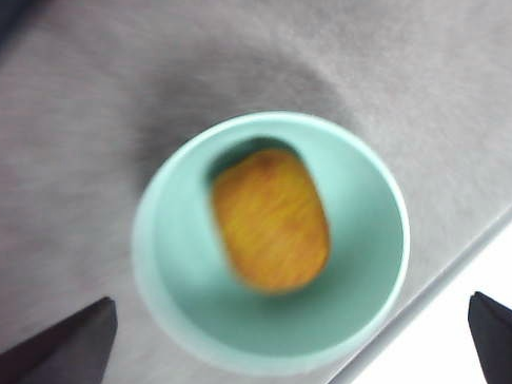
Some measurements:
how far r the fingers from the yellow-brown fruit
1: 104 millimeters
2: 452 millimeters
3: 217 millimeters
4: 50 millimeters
1
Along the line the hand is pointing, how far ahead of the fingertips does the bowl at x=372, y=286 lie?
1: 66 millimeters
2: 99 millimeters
2
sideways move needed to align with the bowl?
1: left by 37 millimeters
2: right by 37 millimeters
2
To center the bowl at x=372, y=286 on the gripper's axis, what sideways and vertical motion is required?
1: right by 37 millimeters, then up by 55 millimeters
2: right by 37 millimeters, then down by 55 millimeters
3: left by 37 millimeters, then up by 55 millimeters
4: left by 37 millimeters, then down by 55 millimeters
2
